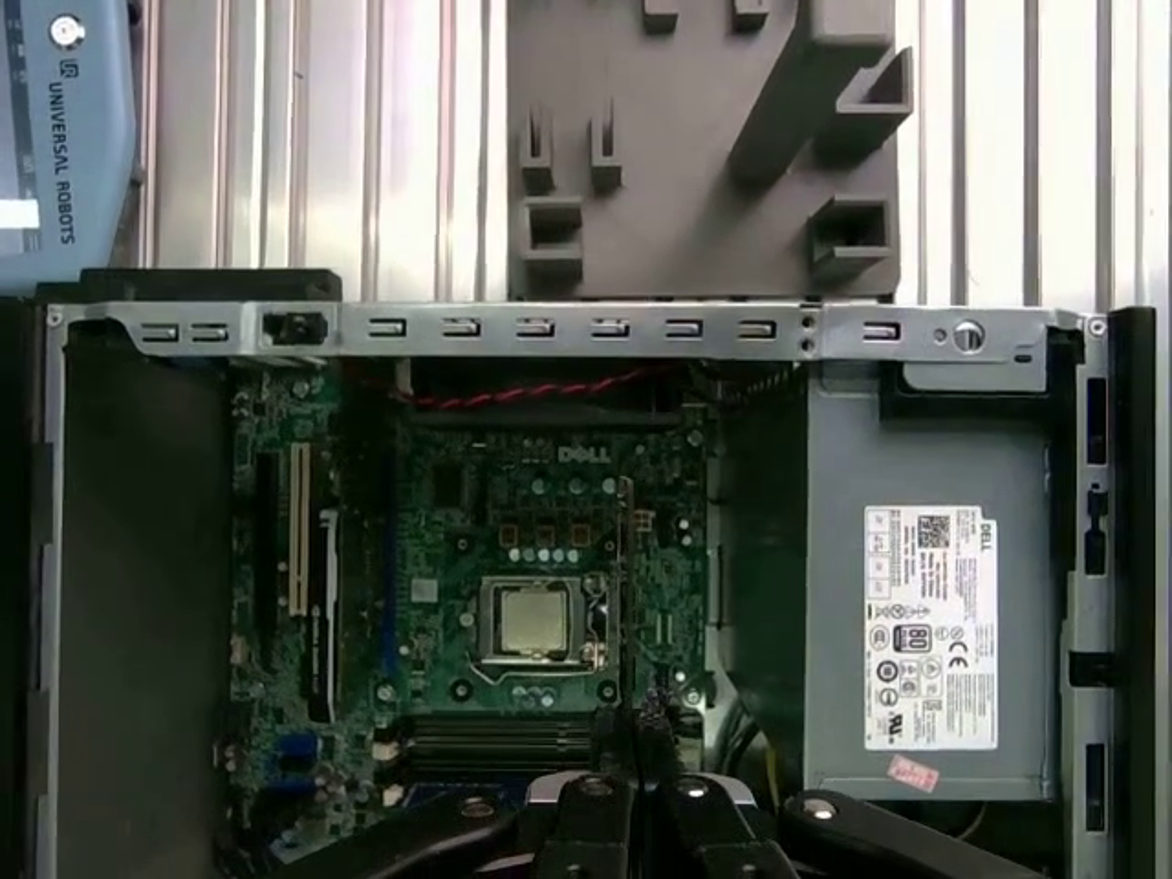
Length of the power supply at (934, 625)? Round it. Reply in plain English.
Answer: From one end to the other, the power supply at (934, 625) is roughly 12 cm.
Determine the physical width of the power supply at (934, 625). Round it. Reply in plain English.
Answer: The physical width of the power supply at (934, 625) comes out to 8 cm.
